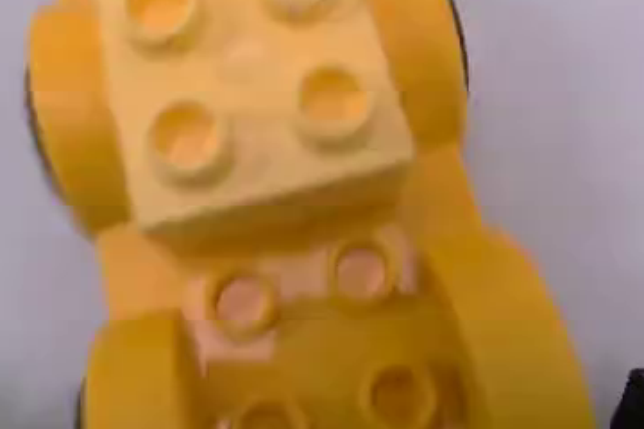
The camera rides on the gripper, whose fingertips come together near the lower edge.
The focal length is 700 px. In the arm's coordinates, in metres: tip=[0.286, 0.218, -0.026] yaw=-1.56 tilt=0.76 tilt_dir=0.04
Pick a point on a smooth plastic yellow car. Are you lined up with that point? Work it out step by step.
Smooth plastic yellow car: at (353, 336)
Going straight down, the gripper lands at: (288, 413)
Error right in the image ≈ 0.009 m
Error up in the image ≈ 0.009 m
Image right, in the arm's axes = (cos(yaw), sin(yaw)) = (cos(-1.56), sin(-1.56)) = (0.011, -1.000)
Image up, in the arm's axes = (-sin(yaw), cos(yaw)) = (1.000, 0.011)
Move = error right × image right + error up × image up = 0.009 × (0.011, -1.000) + 0.009 × (1.000, 0.011) = (0.009, -0.009) m
Target = tip + move = (0.286, 0.218) + (0.009, -0.009) = (0.295, 0.209) m
Length of the move = √(0.009² + (-0.009)²) = 0.013 m
Lined up (within 0.02 m)? 0.013 < 0.02, so yes
